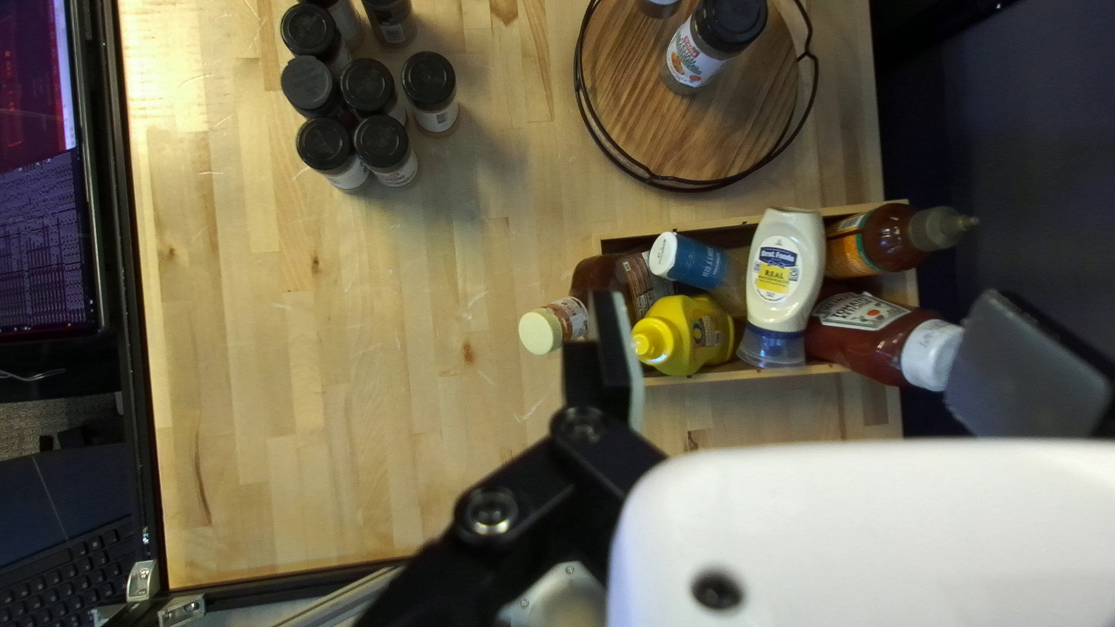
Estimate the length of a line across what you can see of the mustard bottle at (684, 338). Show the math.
Actual span: about 7.1 cm
Opposite edges: (670, 296), (696, 371)
Span in the image = sqrt((696 - 670)^2 + (371 - 296)^2) = 79 px
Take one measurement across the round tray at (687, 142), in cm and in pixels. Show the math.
Actual span: about 25.3 cm
Opposite edges: (576, 95), (815, 95)
Span in the image = 815 - 576 = 239 px
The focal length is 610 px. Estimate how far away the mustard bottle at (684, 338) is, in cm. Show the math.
Depth = focal length * actual span / span in the image = 610 * 7.1 / 79 = 54.8 cm
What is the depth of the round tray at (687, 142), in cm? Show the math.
Depth = focal length * actual span / span in the image = 610 * 25.3 / 239 = 64.6 cm
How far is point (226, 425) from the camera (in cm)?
59.4
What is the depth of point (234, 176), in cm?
59.5
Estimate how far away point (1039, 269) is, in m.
0.671
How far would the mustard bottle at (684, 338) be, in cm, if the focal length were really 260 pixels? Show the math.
Depth = focal length * actual span / span in the image = 260 * 7.1 / 79 = 23.4 cm
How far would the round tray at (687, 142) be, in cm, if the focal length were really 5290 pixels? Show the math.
Depth = focal length * actual span / span in the image = 5290 * 25.3 / 239 = 560.0 cm
